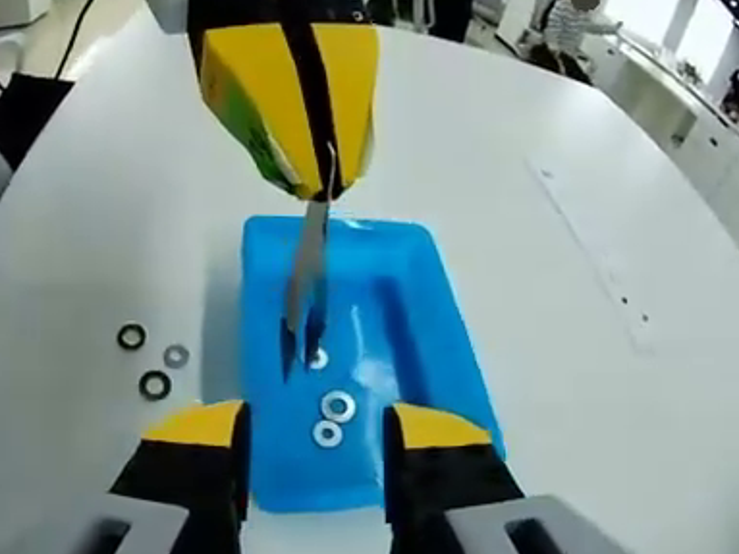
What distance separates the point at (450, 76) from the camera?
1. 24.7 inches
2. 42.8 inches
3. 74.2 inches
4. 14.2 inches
1

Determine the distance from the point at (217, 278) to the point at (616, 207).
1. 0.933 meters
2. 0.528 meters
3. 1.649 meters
2

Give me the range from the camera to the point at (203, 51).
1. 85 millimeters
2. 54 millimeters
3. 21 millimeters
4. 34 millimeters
1

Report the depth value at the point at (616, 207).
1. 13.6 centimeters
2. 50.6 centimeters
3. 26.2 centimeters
2

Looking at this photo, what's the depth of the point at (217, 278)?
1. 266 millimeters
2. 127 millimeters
1

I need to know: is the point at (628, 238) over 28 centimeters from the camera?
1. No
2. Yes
2

